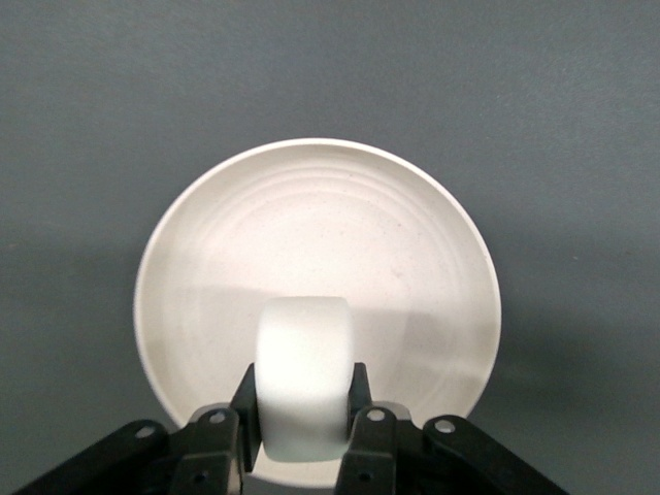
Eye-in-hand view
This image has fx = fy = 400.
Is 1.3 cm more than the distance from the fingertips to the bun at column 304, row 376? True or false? False
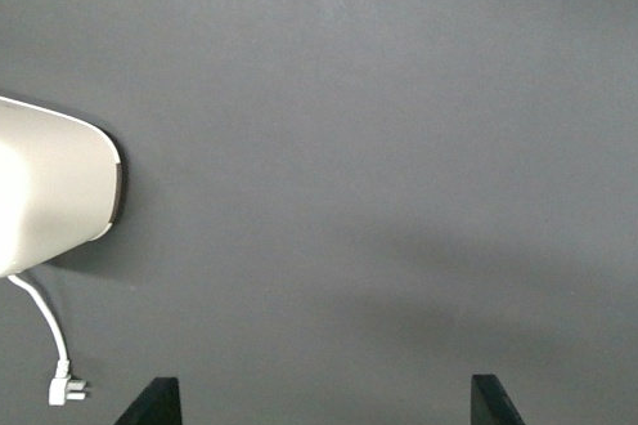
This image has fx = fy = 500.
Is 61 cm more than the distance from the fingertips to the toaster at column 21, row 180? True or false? True
